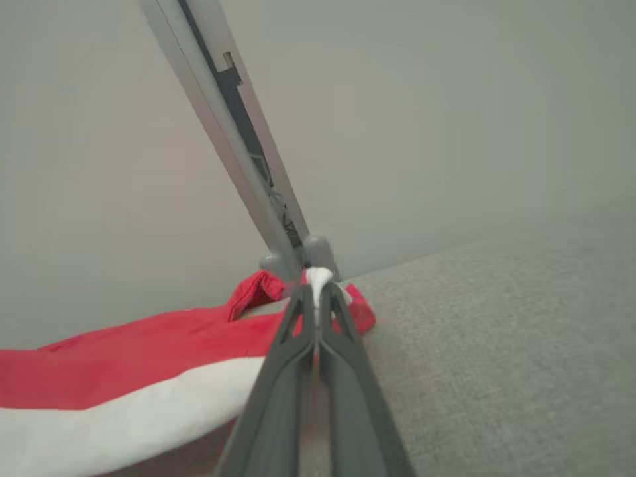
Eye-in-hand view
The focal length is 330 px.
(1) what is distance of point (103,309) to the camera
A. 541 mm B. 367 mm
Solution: A. 541 mm
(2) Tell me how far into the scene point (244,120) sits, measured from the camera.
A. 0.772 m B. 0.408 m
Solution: B. 0.408 m
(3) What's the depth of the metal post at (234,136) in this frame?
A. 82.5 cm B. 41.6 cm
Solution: B. 41.6 cm
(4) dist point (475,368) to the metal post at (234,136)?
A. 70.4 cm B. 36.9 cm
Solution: B. 36.9 cm
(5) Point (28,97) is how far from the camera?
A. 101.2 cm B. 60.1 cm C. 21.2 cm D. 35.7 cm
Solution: D. 35.7 cm
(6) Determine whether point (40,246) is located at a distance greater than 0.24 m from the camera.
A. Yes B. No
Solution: A. Yes
